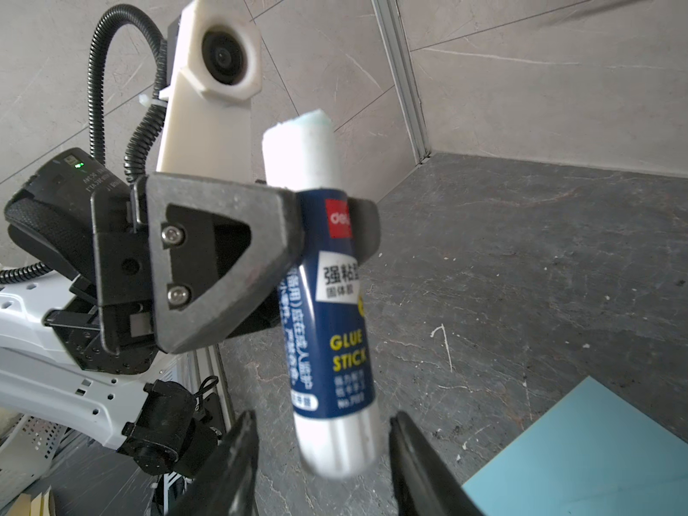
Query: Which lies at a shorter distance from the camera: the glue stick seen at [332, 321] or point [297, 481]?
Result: The glue stick seen at [332, 321] is nearer the lens.
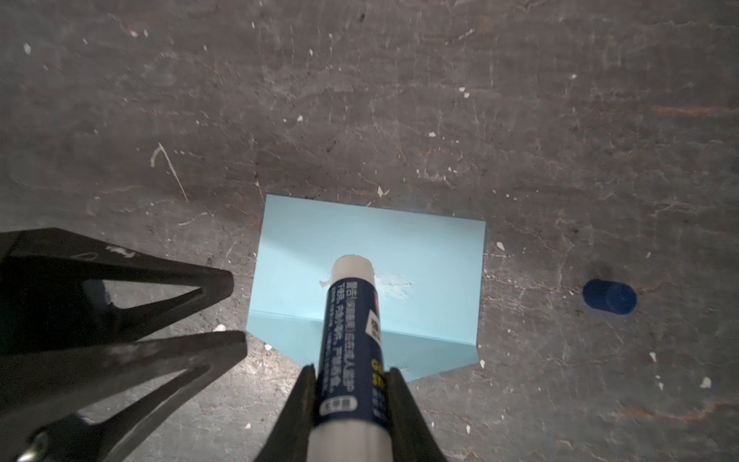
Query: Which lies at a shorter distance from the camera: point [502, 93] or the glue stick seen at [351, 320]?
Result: The glue stick seen at [351, 320] is nearer the lens.
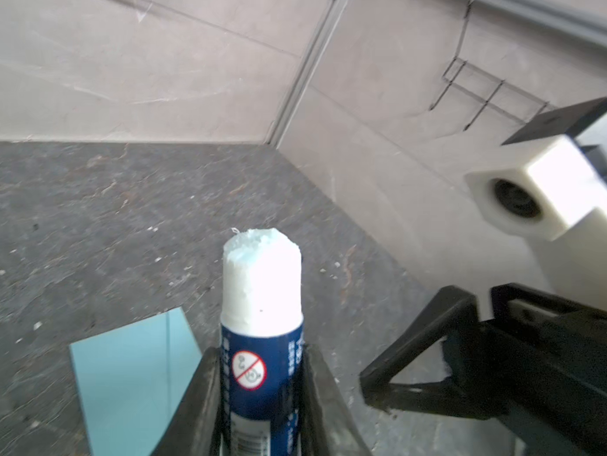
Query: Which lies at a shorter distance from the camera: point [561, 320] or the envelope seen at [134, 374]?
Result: Point [561, 320] is nearer the lens.
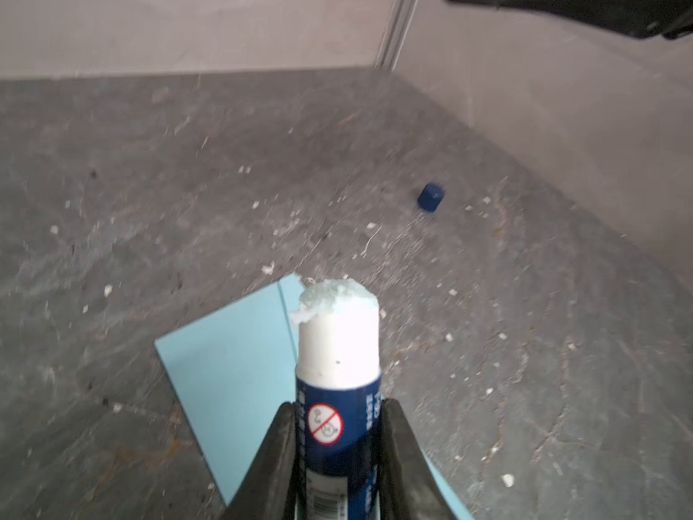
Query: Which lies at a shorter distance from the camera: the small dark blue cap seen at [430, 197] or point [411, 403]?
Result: Point [411, 403] is nearer the lens.
